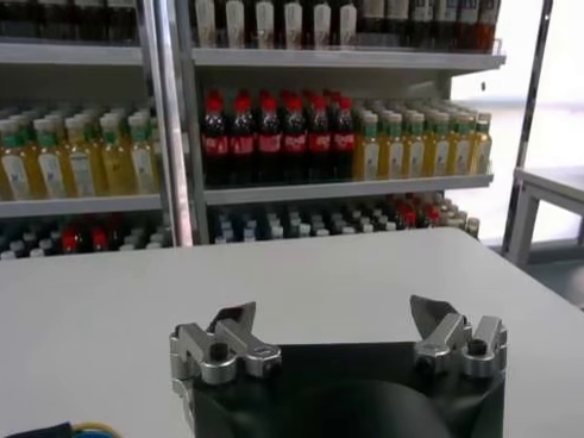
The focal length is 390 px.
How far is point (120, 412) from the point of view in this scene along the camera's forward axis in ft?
0.97

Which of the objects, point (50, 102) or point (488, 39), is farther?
point (50, 102)

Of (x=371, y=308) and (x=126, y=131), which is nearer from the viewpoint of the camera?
(x=371, y=308)

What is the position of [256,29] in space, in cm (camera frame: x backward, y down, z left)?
(-103.0, -49.6, 9.1)

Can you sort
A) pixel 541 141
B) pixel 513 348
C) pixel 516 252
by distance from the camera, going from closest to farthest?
pixel 513 348 → pixel 516 252 → pixel 541 141

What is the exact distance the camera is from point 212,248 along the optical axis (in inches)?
22.40

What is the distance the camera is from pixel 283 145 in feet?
3.60

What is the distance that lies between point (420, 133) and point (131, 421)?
3.441 feet

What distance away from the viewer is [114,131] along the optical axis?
1.03 metres

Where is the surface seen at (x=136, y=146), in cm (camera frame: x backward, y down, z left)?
(-103.7, -18.4, 39.7)

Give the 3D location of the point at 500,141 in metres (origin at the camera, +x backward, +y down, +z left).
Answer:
(-1.776, -0.371, -0.995)

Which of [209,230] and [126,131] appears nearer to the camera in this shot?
[126,131]

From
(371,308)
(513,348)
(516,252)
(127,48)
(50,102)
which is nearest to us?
(513,348)

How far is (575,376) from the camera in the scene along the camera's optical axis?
30.7cm

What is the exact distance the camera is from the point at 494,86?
167.1 cm

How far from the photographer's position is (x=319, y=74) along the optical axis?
53.05 inches

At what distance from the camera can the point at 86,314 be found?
0.42 metres

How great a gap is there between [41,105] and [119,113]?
1.211ft

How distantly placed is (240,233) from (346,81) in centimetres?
66.0

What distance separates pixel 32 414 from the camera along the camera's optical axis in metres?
0.30

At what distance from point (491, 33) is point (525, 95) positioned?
0.78m

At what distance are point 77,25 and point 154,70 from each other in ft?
0.91

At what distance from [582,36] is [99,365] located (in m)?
2.34
